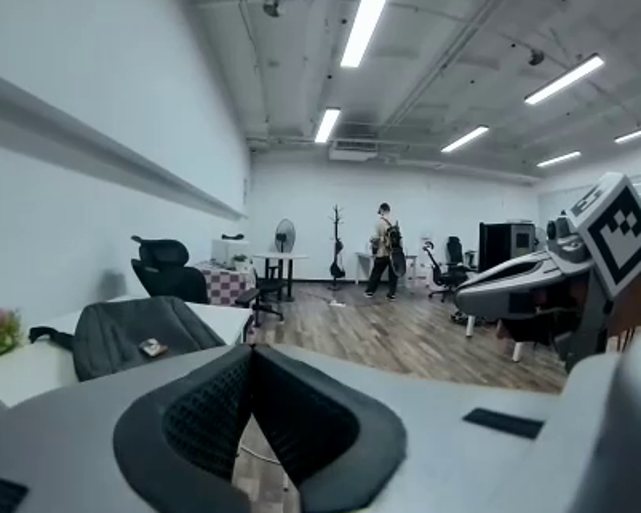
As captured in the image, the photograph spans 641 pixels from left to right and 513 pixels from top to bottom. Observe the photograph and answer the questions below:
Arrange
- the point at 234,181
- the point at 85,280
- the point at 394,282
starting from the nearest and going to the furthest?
the point at 85,280
the point at 234,181
the point at 394,282

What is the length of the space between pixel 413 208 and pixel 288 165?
119.92 inches

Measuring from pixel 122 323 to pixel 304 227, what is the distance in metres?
4.770

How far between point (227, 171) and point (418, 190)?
14.815ft

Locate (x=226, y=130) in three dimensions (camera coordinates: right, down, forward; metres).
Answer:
(-1.181, -1.684, 2.745)

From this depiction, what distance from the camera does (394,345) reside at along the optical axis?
2.503 metres

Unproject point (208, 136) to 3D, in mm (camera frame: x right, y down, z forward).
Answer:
(-1081, -1219, 2057)

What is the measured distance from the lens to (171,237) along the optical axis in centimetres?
170.2

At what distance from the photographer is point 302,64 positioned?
2.629m

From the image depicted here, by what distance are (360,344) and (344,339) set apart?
0.579ft

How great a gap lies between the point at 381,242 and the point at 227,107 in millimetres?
3435

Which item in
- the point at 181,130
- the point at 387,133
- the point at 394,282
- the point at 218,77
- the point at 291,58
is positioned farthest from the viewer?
the point at 387,133

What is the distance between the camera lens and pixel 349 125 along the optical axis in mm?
4682

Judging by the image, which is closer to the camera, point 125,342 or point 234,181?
point 125,342

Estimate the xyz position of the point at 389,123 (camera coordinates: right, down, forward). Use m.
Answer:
(1.479, -2.563, 4.496)

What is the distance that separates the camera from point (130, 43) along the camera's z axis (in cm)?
66.1

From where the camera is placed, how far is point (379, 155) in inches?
204.38

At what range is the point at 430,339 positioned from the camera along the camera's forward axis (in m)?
2.672

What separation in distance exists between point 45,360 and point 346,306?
3750mm

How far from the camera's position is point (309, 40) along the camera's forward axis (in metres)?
2.210

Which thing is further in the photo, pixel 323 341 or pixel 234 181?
pixel 234 181

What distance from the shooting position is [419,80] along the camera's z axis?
319.7 cm

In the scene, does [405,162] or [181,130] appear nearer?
[181,130]
